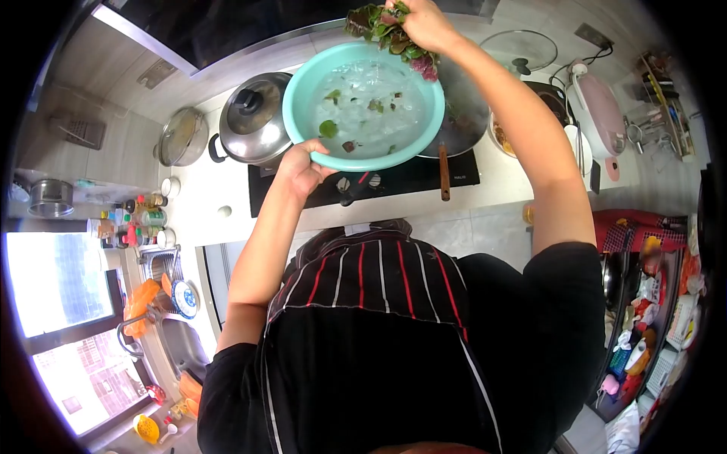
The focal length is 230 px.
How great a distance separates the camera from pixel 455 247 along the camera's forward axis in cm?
146.2

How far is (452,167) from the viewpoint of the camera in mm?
694

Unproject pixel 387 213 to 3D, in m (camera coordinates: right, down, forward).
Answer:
(0.079, -0.030, 0.727)

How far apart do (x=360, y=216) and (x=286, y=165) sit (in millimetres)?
423

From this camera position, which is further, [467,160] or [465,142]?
[467,160]

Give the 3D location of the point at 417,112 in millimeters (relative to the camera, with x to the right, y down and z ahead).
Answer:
(105, -212, 401)

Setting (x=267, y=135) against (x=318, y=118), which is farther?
(x=267, y=135)

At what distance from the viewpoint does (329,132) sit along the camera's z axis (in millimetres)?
436

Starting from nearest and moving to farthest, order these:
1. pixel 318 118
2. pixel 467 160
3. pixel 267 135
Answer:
pixel 318 118 → pixel 267 135 → pixel 467 160

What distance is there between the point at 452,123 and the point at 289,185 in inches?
18.22

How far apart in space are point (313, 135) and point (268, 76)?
268 mm

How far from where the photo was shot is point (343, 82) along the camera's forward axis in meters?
0.439

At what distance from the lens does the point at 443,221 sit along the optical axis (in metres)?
1.372

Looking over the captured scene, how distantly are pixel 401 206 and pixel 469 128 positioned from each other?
316 mm

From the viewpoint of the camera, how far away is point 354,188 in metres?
0.519

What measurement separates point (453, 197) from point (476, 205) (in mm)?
91

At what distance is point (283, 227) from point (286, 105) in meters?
0.226

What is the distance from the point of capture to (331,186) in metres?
0.732

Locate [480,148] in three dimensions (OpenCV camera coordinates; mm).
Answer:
(389, -245, 662)

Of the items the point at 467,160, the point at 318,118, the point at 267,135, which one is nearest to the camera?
the point at 318,118

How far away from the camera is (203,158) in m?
0.769

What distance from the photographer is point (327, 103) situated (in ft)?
1.481
